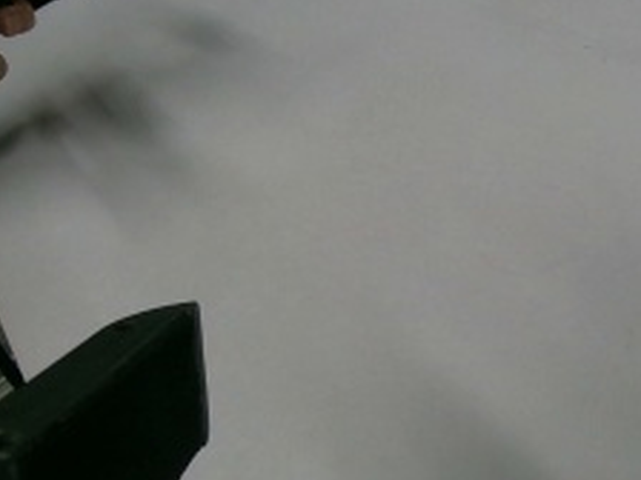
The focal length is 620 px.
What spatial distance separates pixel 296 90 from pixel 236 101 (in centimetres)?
3.5

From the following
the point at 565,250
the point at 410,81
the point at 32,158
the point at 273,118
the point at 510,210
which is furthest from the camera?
the point at 32,158

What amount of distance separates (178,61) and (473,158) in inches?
8.74

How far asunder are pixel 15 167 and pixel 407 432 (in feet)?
0.99

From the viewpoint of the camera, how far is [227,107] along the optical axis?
338mm

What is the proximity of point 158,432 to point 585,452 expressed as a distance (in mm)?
116

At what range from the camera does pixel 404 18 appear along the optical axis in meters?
0.32

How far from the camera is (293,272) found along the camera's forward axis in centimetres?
24.0

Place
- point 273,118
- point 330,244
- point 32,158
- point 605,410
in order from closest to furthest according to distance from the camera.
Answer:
1. point 605,410
2. point 330,244
3. point 273,118
4. point 32,158

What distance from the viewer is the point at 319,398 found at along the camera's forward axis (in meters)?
0.20

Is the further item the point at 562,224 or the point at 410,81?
the point at 410,81

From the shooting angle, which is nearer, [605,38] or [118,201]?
[605,38]

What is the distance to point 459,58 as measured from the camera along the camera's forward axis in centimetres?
28.3

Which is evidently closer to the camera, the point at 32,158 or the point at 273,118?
the point at 273,118

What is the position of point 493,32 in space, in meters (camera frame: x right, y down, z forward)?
(0.081, -0.097, 0.285)

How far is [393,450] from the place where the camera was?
0.18m

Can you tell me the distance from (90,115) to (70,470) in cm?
35.5

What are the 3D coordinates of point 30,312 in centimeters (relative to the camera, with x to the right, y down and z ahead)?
(-12.3, 3.2, 29.3)

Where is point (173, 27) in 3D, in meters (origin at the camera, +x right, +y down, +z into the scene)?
(-0.091, -0.136, 0.430)

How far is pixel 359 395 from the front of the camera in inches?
7.63

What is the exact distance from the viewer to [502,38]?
10.99 inches

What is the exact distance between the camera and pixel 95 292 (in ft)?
0.93

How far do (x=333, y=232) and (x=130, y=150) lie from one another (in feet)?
0.50
